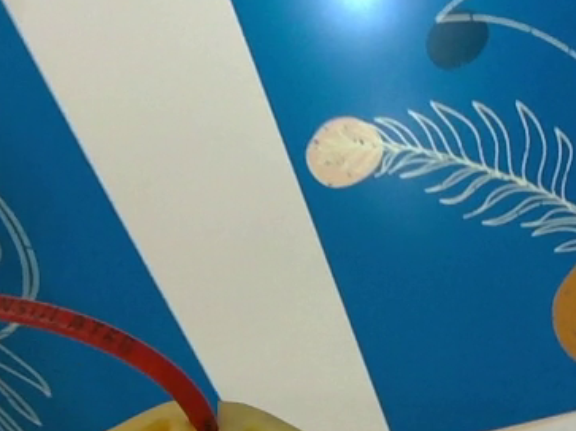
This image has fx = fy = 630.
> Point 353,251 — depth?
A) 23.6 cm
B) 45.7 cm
B
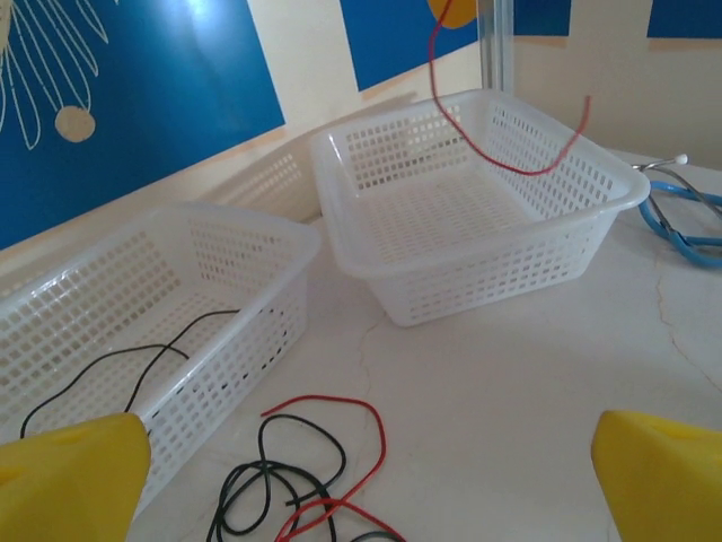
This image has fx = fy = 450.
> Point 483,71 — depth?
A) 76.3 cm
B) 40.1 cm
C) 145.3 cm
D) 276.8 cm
A
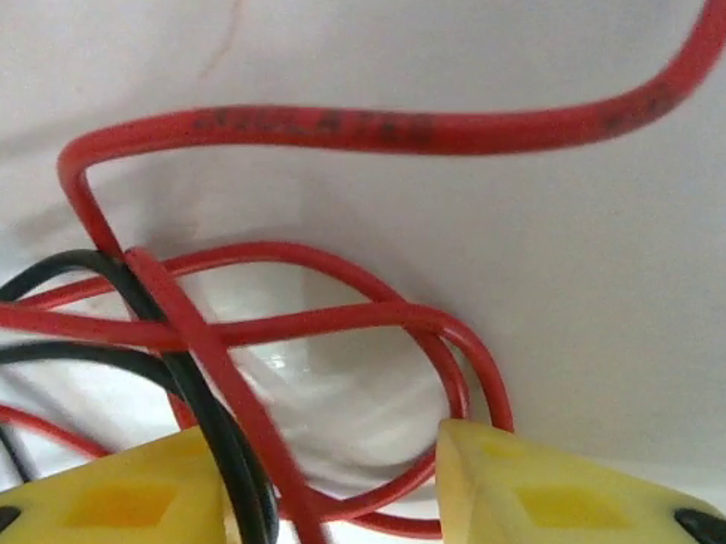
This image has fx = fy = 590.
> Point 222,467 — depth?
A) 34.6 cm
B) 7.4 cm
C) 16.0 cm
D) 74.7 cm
B
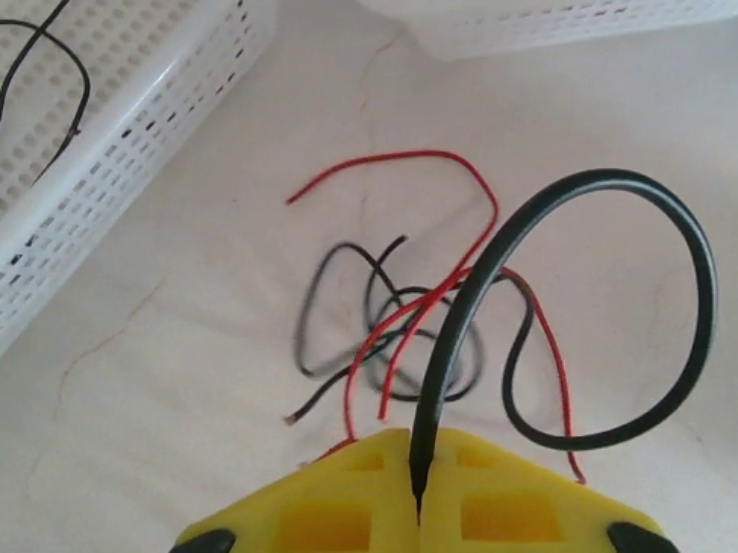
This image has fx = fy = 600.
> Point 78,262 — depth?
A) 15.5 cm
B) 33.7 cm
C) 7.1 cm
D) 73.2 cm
B
